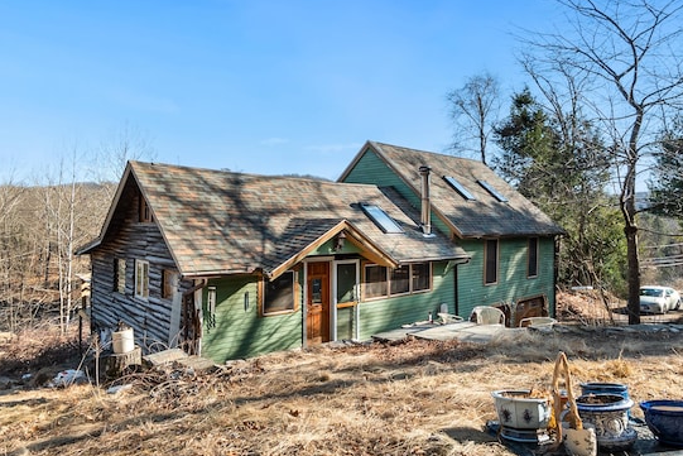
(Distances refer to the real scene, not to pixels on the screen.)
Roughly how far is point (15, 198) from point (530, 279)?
20.9 m

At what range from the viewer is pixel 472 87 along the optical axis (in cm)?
3174

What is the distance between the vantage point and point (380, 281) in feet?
41.5

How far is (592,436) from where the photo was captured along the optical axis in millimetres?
4033

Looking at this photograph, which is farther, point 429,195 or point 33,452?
point 429,195

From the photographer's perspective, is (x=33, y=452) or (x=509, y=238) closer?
(x=33, y=452)

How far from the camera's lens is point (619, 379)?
22.6 ft

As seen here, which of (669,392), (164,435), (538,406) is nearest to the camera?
(538,406)

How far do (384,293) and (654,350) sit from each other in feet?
20.8

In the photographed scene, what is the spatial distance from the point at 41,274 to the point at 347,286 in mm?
23401

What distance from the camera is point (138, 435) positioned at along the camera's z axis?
17.1ft

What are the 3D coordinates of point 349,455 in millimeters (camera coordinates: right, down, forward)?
(78, 2282, 4497)

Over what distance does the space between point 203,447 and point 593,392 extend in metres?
4.14

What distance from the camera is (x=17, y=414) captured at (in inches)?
277

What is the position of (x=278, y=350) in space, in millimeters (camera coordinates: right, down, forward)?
(-1472, 2868, 10472)

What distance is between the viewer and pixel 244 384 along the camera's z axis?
24.2ft

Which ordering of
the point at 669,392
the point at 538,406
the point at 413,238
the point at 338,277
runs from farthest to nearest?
the point at 413,238 > the point at 338,277 > the point at 669,392 > the point at 538,406

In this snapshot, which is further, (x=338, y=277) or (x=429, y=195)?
(x=429, y=195)

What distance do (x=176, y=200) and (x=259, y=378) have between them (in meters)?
4.96

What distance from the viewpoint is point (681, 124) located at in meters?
7.68

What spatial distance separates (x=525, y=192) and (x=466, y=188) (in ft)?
35.3

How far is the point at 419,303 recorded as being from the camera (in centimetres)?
1370

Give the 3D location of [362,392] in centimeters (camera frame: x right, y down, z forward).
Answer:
(32, 244, 665)
